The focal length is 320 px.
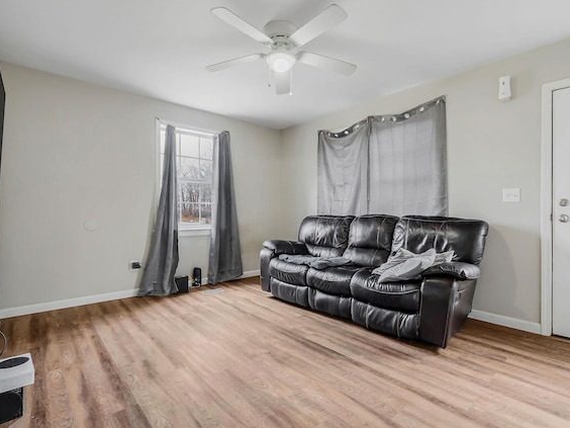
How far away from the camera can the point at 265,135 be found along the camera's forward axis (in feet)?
17.5

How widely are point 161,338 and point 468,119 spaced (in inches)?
138

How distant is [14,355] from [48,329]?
531 mm

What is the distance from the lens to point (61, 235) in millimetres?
3472

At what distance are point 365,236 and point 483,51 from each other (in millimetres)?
2055

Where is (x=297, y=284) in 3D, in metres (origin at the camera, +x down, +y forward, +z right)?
(0.76, 3.40, 0.14)

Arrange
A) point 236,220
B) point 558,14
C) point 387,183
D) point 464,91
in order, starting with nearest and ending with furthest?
point 558,14 < point 464,91 < point 387,183 < point 236,220

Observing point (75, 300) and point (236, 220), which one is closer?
point (75, 300)

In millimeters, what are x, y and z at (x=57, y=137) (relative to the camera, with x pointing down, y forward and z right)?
(-820, 3463, -2427)

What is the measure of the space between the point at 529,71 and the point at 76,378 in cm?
421

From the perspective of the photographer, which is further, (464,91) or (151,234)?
(151,234)

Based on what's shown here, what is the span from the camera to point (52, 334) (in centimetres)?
274

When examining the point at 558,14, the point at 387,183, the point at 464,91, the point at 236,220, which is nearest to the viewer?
the point at 558,14

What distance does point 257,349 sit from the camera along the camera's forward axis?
94.1 inches

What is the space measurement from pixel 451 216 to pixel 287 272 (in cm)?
183

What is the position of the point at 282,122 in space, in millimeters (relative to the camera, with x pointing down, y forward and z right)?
(-1465, 5101, -34)

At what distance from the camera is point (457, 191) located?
3.20 meters

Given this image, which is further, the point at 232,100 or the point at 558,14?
the point at 232,100

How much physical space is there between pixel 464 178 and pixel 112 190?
12.8 feet

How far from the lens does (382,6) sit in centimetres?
222

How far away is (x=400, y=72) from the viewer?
3239mm

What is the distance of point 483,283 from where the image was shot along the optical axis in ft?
9.79

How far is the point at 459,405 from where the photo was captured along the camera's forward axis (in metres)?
1.65
